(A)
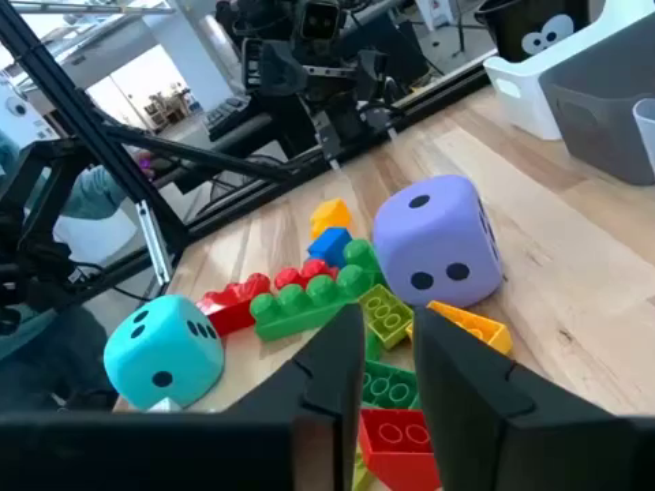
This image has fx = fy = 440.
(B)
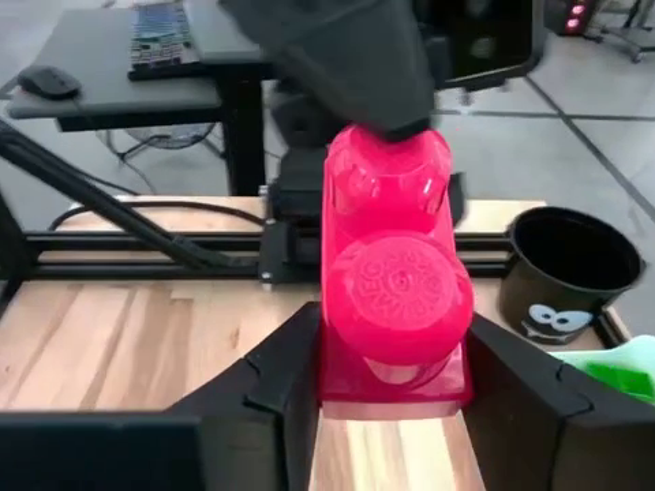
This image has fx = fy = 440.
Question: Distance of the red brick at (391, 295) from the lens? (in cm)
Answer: 7.9 centimetres or so.

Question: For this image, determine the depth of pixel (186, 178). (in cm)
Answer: Somewhere near 221.2 centimetres.

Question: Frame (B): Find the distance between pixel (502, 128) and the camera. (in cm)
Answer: Depth: 274.3 centimetres.

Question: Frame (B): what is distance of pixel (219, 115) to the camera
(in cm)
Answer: 87.7 centimetres from the camera.

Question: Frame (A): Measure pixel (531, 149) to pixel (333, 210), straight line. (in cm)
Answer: Roughly 23.4 centimetres.

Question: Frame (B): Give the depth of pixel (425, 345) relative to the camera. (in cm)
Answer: The camera is 7.7 centimetres from pixel (425, 345).

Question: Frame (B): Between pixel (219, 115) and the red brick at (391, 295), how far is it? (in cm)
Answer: That's roughly 87.0 centimetres.

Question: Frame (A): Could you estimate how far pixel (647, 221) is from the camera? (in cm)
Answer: Looks like 31.2 centimetres.

